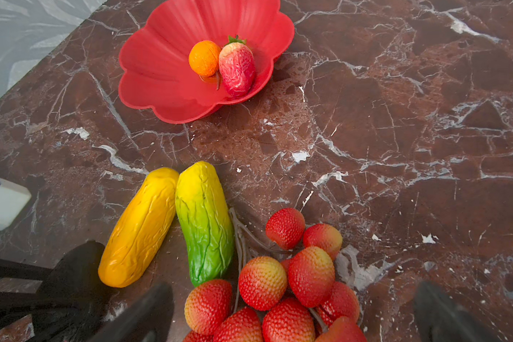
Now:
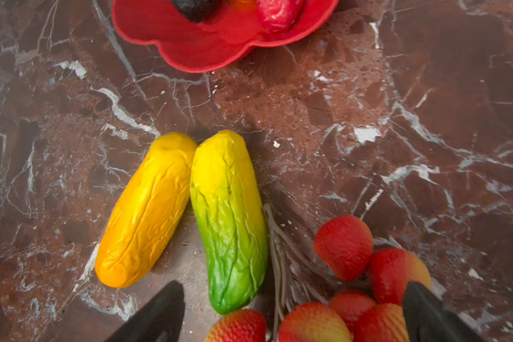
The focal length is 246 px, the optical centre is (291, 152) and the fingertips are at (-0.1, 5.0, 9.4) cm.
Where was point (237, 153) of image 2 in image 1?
[209, 174]
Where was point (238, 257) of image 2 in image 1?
[211, 241]
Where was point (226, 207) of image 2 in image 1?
[201, 208]
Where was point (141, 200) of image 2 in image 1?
[141, 214]
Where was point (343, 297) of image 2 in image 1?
[285, 260]
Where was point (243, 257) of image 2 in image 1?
[214, 241]
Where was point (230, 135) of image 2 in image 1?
[204, 163]
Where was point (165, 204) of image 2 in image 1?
[158, 218]
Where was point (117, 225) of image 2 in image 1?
[120, 236]
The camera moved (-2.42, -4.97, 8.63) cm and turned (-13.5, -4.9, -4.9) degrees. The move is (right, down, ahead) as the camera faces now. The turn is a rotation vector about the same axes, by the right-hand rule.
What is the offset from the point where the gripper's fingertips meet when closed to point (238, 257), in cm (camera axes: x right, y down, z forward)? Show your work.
In image 1: (211, 241)
Lens distortion: small
Without the rotation = (211, 241) rotated by (13.5, 4.9, 4.9) degrees = (233, 173)
Parallax in y = 173 − 257 = -84 px
Pixels from centre = 173 − 152 = 21 px
Depth = (focal length × move down − pixels from centre × move ahead) / parallax = (246 × (-4.97) − 21 × 8.63) / (-84) = (-1222.62 − 181.23) / (-84) = -1403.85 / (-84) = 16.7 cm
Right of the camera ≈ -3.6 cm
Down from the camera ≈ 6.7 cm
From the fingertips = (right, down, depth) − fingertips = (-3.6, 6.7, 16.7) − (-0.1, 5.0, 9.4) = (-3.5, 1.7, 7.3) cm
Between the fingers? no
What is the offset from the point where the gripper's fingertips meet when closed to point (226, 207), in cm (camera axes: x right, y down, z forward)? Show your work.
In image 1: (201, 208)
Lens distortion: small
Without the rotation = (201, 208) rotated by (13.5, 4.9, 4.9) degrees = (224, 142)
Parallax in y = 142 − 207 = -65 px
Pixels from centre = 142 − 152 = -10 px
Depth = (focal length × move down − pixels from centre × move ahead) / parallax = (246 × (-4.97) − (-10) × 8.63) / (-65) = (-1222.62 − (-86.3)) / (-65) = -1136.32 / (-65) = 17.5 cm
Right of the camera ≈ -4.6 cm
Down from the camera ≈ 3.7 cm
From the fingertips = (right, down, depth) − fingertips = (-4.6, 3.7, 17.5) − (-0.1, 5.0, 9.4) = (-4.5, -1.3, 8.1) cm
Between the fingers? no
